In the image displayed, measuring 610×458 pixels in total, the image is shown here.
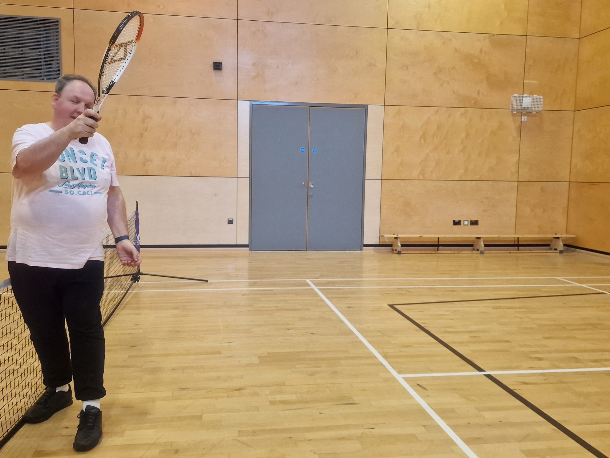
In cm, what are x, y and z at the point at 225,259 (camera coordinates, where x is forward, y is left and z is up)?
(787, 140, -53)

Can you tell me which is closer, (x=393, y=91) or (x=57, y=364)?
(x=57, y=364)

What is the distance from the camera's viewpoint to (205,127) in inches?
327

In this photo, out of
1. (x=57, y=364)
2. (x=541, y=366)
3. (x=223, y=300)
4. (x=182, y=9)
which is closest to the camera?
(x=57, y=364)

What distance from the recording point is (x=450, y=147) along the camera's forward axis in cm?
920

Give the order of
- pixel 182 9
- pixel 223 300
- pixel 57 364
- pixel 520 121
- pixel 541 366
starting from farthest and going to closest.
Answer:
pixel 520 121
pixel 182 9
pixel 223 300
pixel 541 366
pixel 57 364

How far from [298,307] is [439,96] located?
233 inches

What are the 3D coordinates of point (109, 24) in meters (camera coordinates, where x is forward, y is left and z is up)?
(7.74, 3.49, 3.65)

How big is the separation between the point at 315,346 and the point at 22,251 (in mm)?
2518

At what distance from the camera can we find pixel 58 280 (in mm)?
2286

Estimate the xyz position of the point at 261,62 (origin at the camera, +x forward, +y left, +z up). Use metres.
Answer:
(8.33, 0.82, 3.13)

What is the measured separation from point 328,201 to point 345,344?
5.10 meters

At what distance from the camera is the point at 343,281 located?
6.51 meters

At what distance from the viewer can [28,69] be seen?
758cm

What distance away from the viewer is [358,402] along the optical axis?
119 inches

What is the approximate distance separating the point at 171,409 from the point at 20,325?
245 cm

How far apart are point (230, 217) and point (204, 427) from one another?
20.2 feet

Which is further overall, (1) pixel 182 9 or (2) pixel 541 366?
(1) pixel 182 9

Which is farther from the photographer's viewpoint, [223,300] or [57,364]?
[223,300]

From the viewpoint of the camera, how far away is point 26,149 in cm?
195

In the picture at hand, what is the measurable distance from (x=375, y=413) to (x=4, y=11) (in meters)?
8.71

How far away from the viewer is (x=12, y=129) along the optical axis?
7.71m

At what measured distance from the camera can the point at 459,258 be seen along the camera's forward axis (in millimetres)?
8633
